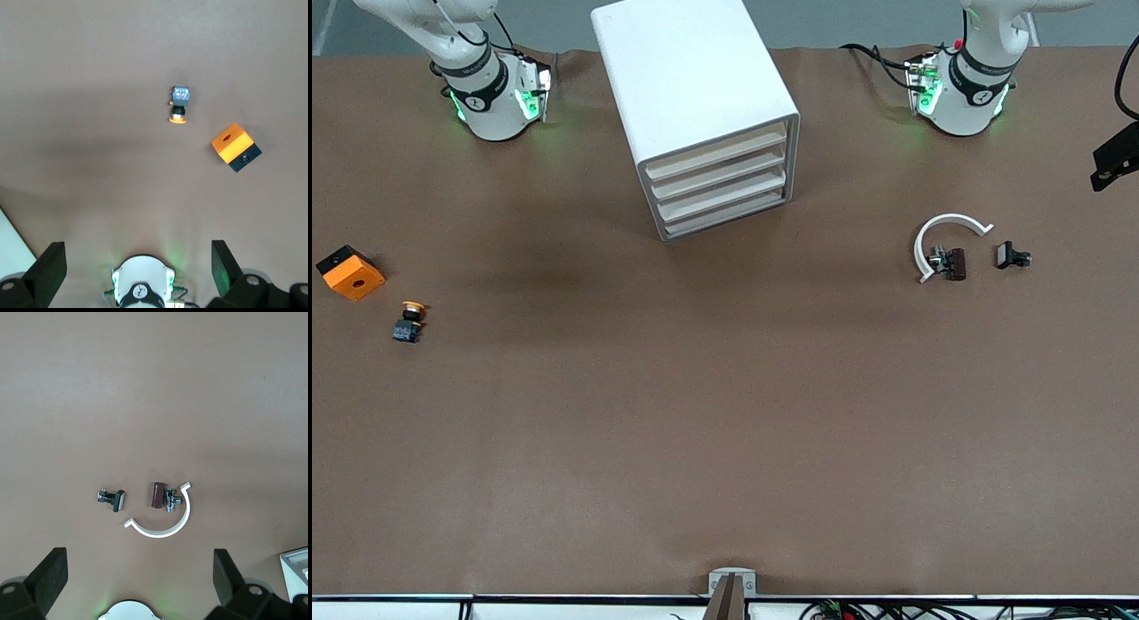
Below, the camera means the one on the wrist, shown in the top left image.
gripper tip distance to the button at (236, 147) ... 0.409m
